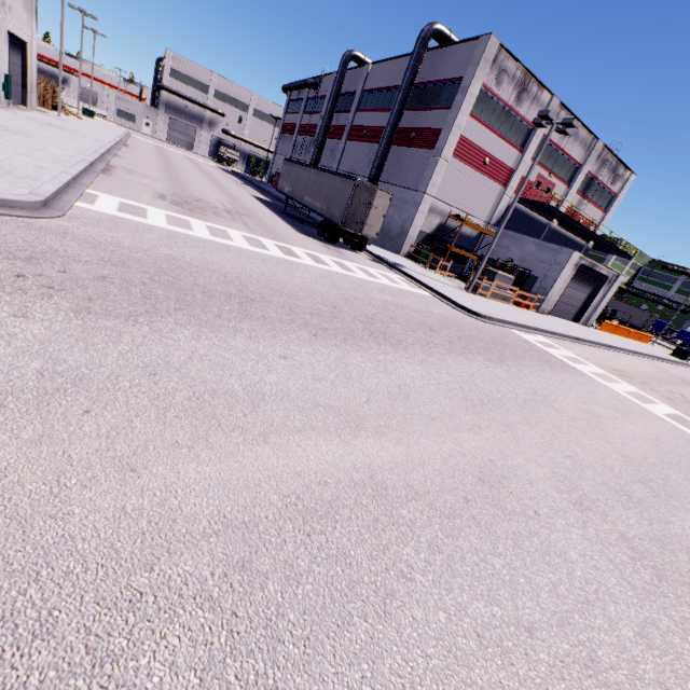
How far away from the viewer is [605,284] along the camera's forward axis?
94.2 feet

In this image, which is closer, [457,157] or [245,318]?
[245,318]

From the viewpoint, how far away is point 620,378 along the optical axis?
51.2 feet

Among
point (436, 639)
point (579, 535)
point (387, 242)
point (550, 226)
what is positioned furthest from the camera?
point (550, 226)

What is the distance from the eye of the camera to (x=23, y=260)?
19.2 ft

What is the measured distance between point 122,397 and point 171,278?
14.1 ft

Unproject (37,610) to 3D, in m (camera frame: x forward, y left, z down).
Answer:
(2.08, 1.86, 1.60)

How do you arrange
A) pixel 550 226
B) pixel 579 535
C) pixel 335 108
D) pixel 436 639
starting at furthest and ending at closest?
pixel 335 108 → pixel 550 226 → pixel 579 535 → pixel 436 639

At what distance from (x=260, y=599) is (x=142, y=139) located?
210 feet

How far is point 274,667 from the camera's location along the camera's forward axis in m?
2.24

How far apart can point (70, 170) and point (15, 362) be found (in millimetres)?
12115

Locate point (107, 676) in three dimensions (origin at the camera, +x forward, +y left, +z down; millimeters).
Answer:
(1945, 1340, 1869)

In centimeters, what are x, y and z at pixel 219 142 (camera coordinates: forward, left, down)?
(7412, 2699, -4343)

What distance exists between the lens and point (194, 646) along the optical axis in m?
2.19

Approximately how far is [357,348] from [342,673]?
18.8 feet

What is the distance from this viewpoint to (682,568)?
15.5ft

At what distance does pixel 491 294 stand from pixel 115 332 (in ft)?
74.2

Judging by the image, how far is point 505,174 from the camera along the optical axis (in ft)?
93.7

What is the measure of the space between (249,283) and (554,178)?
33.7 m

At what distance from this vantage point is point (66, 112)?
115ft

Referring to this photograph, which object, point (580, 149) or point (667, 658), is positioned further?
point (580, 149)

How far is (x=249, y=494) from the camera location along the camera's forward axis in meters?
3.33

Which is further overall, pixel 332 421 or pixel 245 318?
pixel 245 318
